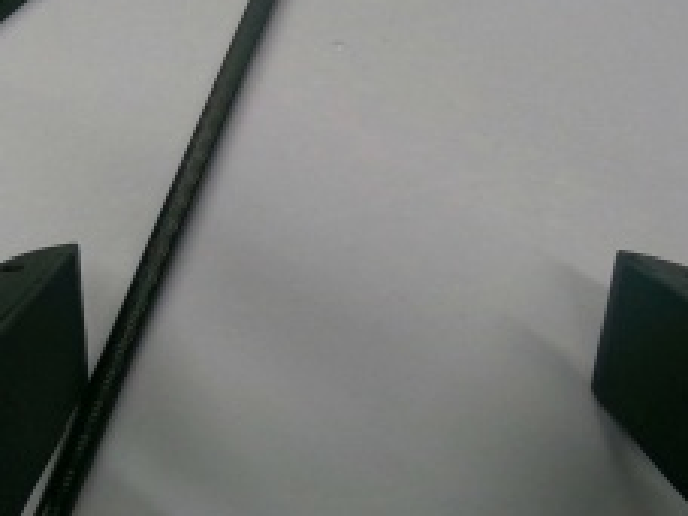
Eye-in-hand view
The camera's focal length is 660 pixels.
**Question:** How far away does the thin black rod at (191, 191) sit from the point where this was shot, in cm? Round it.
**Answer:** Its depth is about 12 cm.

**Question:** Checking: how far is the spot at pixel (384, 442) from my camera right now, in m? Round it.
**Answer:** Close to 0.11 m.

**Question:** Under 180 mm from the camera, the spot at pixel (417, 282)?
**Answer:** yes

